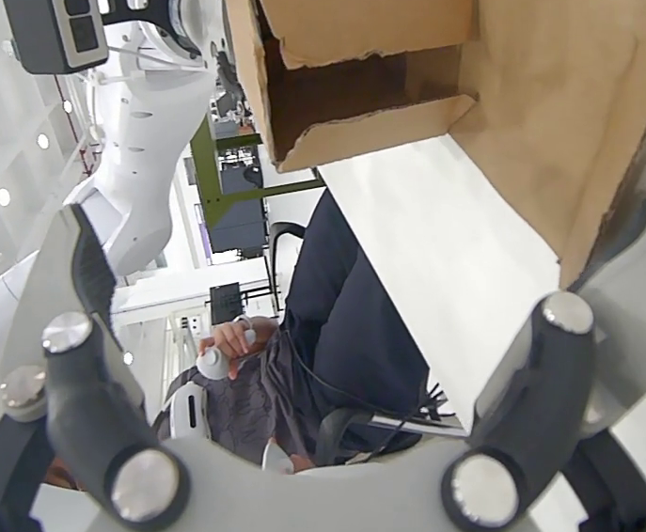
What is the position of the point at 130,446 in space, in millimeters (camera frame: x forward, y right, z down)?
(68, -27, 25)

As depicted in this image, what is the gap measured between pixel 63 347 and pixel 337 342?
0.745 meters

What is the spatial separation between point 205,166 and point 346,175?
0.756 m

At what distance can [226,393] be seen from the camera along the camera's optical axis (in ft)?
3.448

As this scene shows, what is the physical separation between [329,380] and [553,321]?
805 mm

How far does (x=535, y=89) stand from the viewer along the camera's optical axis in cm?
11.8

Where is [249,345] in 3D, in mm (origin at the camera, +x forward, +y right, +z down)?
(959, -156, 155)

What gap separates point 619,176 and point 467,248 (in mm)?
108

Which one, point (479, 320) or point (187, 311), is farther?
point (187, 311)

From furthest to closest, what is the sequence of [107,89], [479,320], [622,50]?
[107,89], [479,320], [622,50]

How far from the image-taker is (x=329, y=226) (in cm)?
83.3

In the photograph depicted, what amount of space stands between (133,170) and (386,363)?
0.478m

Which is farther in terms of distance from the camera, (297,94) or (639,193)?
(297,94)

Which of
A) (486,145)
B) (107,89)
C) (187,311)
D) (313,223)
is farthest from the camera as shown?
(187,311)

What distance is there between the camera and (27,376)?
84 millimetres

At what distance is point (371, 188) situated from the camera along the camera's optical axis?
12.91 inches

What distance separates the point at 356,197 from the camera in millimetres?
379

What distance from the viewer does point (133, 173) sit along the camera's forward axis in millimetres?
461

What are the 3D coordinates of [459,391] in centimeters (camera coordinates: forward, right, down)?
(26.4, 7.4, 6.9)

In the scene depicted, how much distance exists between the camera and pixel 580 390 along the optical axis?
0.071 metres

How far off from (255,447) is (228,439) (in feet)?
0.220

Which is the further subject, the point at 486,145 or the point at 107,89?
the point at 107,89

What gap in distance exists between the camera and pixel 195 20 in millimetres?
253
